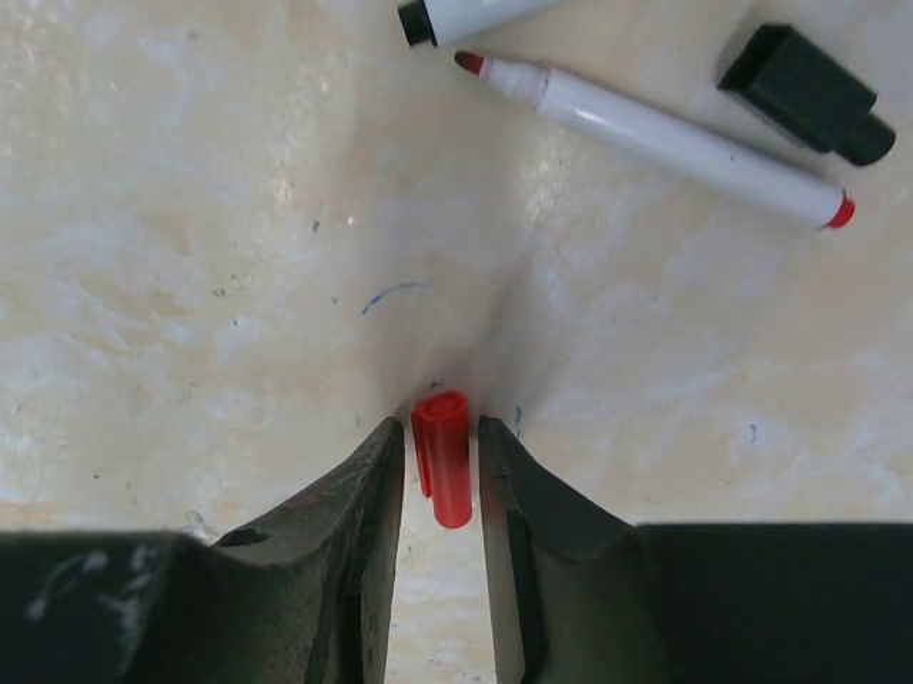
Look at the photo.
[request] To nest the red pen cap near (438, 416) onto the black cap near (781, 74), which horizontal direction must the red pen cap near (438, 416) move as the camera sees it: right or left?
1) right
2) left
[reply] 1)
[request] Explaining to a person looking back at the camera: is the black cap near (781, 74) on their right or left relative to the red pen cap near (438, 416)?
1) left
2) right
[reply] 1)
